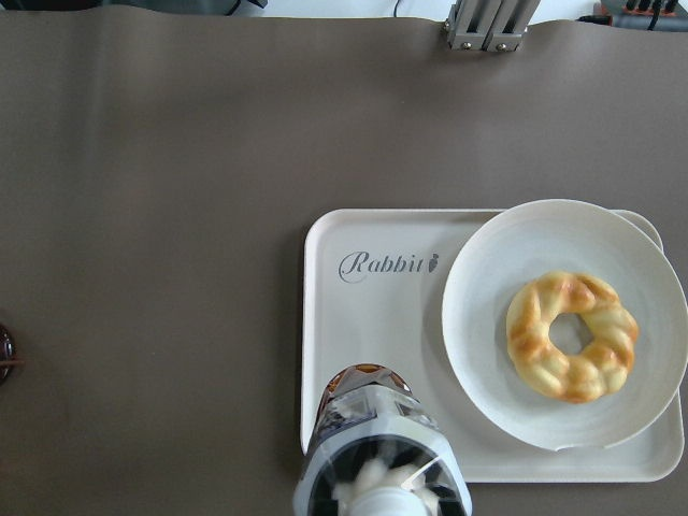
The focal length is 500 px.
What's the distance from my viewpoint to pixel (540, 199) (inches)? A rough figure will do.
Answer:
approximately 18 inches
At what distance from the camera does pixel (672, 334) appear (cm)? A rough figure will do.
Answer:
approximately 40 centimetres
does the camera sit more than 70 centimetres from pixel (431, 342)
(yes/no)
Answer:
no
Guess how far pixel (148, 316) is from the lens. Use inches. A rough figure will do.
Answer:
approximately 17 inches
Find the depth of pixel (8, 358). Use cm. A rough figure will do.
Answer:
approximately 40 centimetres
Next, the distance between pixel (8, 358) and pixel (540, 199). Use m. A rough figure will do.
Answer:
approximately 0.47 metres
